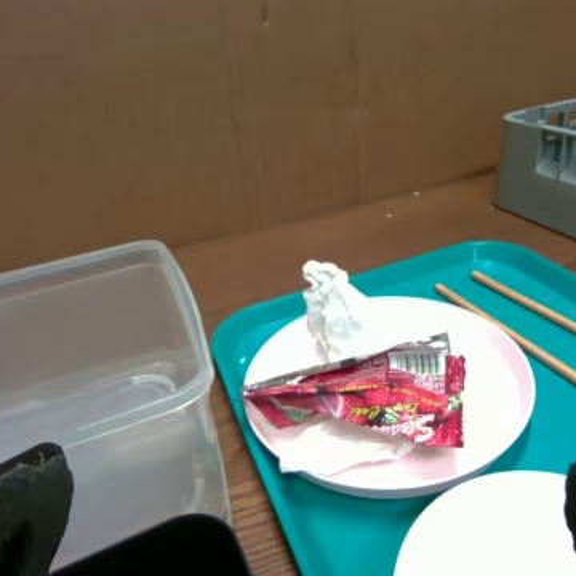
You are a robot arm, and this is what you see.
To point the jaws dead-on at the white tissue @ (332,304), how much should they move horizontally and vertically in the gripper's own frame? right by 0.7 cm; down by 7.6 cm
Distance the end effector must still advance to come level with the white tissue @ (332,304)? approximately 21.2 cm
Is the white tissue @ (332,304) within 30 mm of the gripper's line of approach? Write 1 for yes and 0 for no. 0
